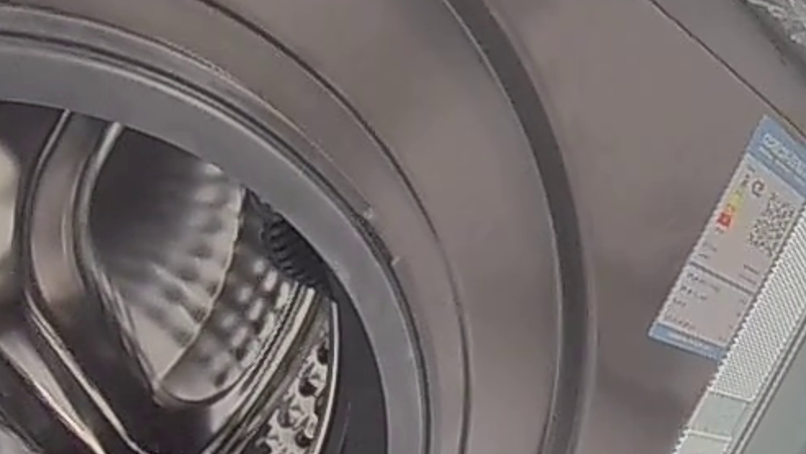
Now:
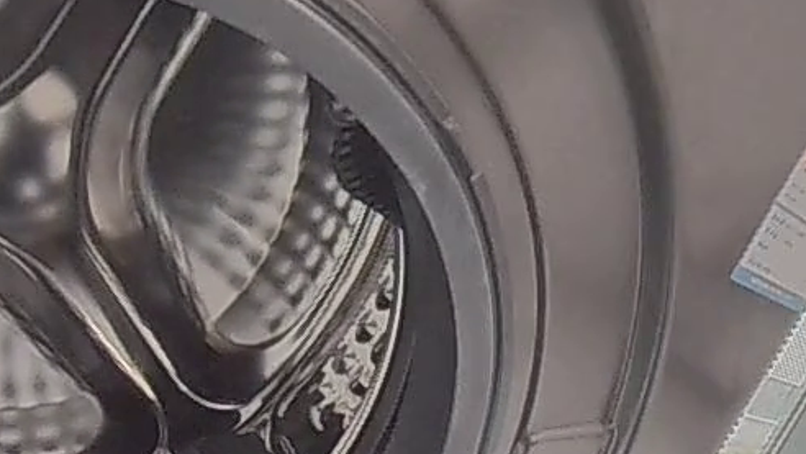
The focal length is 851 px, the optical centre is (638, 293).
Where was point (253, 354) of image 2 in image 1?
[199, 410]
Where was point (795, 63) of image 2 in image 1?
[700, 130]
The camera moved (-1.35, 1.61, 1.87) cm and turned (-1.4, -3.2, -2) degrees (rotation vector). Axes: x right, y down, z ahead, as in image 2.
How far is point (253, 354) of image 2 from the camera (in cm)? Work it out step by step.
In image 1: (199, 410)
Lens distortion: too large to triangulate
Depth ≈ 57.9 cm
